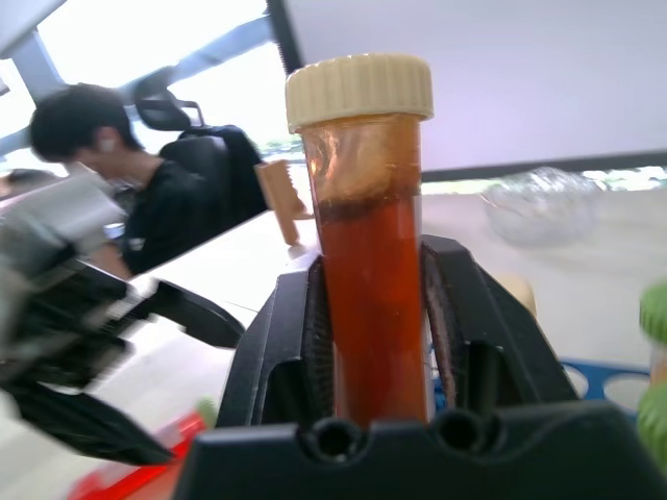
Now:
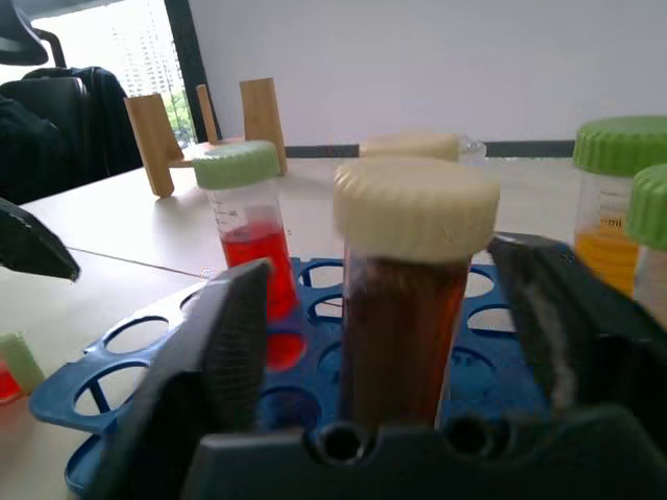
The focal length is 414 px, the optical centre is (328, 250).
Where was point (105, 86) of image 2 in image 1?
[239, 141]
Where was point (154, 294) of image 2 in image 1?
hidden
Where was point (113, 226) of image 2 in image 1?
[256, 280]
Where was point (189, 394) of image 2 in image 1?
on the gripper
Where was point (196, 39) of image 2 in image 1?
hidden
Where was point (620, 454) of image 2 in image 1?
on the gripper
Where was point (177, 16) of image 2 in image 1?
hidden
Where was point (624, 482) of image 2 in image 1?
on the gripper
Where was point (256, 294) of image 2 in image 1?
on the gripper
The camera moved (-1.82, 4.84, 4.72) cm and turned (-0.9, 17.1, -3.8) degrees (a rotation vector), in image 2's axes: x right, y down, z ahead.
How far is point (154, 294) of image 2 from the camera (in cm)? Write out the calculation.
Same point in image 1: hidden, so can't triangulate
Depth ≈ 31.3 cm
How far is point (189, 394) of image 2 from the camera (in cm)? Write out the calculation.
Same point in image 1: it moves with the camera, so can't triangulate
Depth ≈ 6.5 cm
